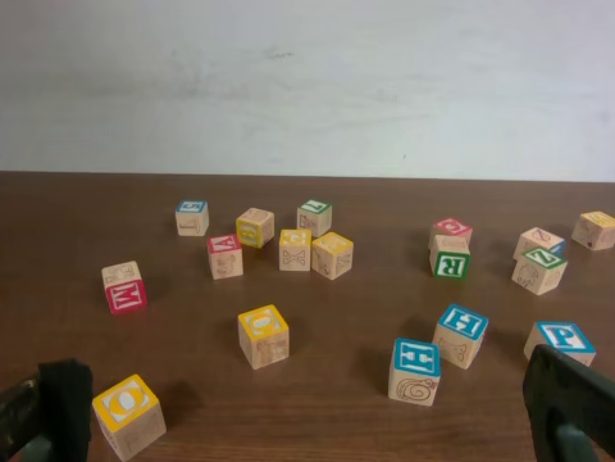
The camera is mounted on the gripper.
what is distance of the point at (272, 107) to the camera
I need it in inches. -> In camera coordinates, the point at (272, 107) has a depth of 22.6 in.
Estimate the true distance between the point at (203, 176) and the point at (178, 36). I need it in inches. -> The point at (203, 176) and the point at (178, 36) sit about 7.6 in from each other.
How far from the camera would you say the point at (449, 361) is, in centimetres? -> The point at (449, 361) appears at a camera distance of 32.2 cm.
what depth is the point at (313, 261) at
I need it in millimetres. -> Along the camera's viewing axis, the point at (313, 261) is 416 mm out.
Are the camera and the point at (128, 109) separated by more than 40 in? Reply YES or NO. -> NO.
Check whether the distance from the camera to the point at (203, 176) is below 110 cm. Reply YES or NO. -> YES.
